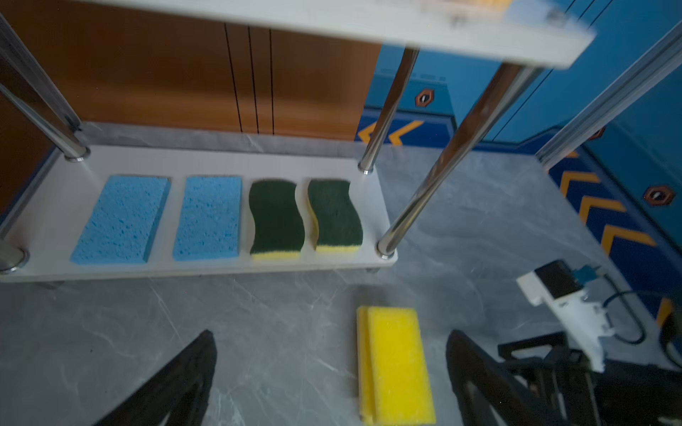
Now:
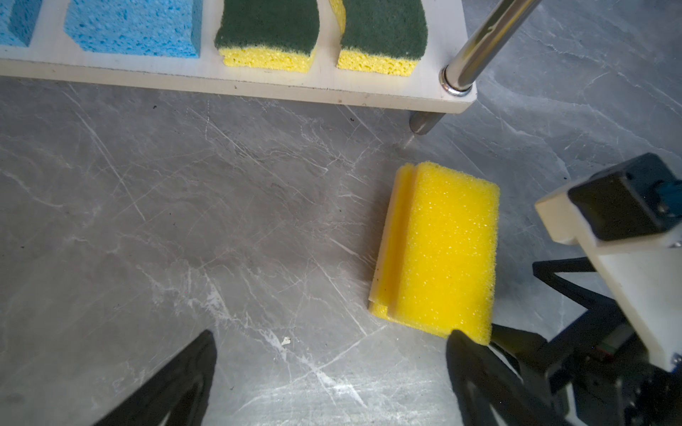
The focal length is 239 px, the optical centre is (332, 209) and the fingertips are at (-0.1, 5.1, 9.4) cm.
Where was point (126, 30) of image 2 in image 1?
[203, 250]
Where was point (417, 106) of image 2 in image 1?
[363, 266]
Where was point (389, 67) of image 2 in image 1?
[344, 249]
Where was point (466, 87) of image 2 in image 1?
[391, 252]
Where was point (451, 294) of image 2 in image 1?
[405, 395]
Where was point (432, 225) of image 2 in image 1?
[384, 350]
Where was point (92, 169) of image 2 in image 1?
[158, 325]
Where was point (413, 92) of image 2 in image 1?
[360, 260]
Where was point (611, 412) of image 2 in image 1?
out of view
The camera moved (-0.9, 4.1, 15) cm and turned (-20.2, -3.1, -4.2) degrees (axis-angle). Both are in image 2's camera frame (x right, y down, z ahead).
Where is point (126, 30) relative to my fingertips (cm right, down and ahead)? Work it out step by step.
Match in image 1: (203, 250)
Lens distortion: small, but non-square pixels can throw off triangulation
Depth by eye: about 15.9 cm
Right of the camera: about -13.7 cm
Down from the camera: about -11.2 cm
From the fingertips = (right, down, depth) - fingertips = (-13.7, -11.2, 15.9) - (-0.1, 5.1, 9.4) = (-13.6, -16.3, 6.5) cm
Between the fingers? no
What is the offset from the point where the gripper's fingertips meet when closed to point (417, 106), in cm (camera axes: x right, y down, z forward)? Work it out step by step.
Match in image 1: (363, 266)
Lens distortion: small, but non-square pixels can throw off triangulation
Depth by eye: about 21.0 cm
Right of the camera: about 7.5 cm
Down from the camera: about -8.5 cm
From the fingertips = (right, down, depth) - fingertips = (7.5, -8.5, 21.0) - (-0.1, 5.1, 9.4) = (7.6, -13.6, 11.6) cm
Between the fingers? no
